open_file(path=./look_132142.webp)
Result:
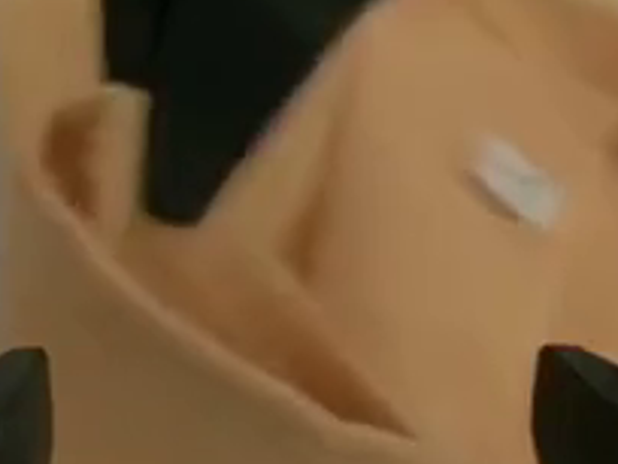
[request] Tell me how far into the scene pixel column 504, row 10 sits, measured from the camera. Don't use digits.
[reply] three hundred fifty-six millimetres
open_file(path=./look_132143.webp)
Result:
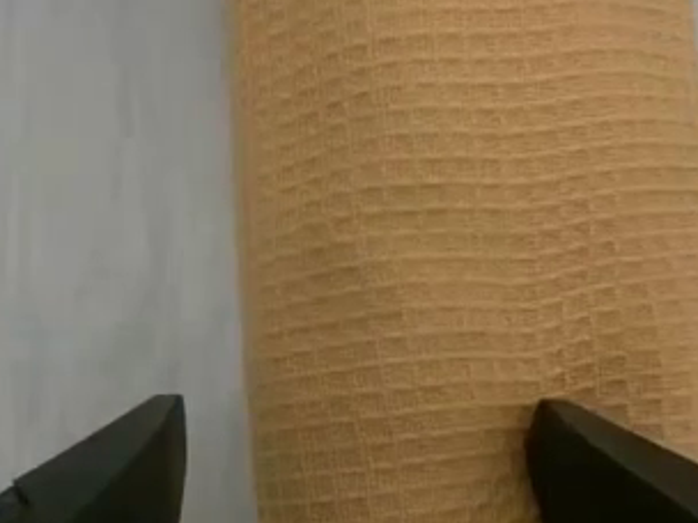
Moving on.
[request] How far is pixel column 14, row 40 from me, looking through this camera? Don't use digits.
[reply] one hundred fifty-six millimetres
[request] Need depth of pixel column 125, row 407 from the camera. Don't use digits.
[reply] one hundred forty millimetres
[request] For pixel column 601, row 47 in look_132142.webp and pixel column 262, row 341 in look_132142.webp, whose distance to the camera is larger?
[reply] pixel column 601, row 47 in look_132142.webp
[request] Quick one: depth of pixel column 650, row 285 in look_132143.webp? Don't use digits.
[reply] one hundred nineteen millimetres
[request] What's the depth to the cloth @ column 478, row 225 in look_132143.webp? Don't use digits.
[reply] one hundred thirteen millimetres
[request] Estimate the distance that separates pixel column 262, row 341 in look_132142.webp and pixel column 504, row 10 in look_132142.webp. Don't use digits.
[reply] one hundred sixty-nine millimetres
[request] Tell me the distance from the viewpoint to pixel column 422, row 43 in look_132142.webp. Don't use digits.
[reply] three hundred thirty-five millimetres
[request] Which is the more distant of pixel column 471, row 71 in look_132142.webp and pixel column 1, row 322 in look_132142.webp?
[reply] pixel column 471, row 71 in look_132142.webp
